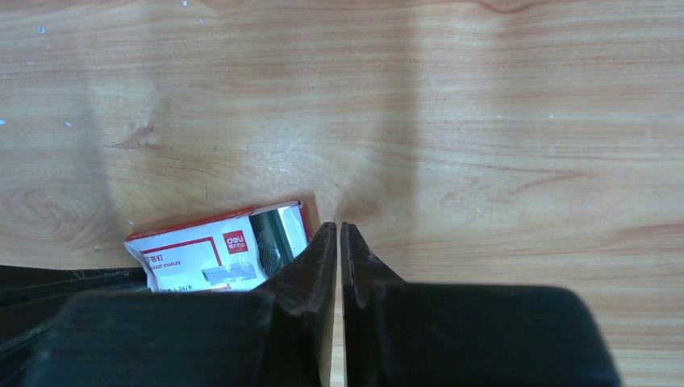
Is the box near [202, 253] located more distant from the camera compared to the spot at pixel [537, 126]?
Yep.
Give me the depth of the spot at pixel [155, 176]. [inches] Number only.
6.4
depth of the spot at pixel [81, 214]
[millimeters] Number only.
176
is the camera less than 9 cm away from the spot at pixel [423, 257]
Nope.
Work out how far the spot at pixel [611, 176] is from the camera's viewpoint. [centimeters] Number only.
13.4
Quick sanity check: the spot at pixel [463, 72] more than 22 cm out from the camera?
Nope.
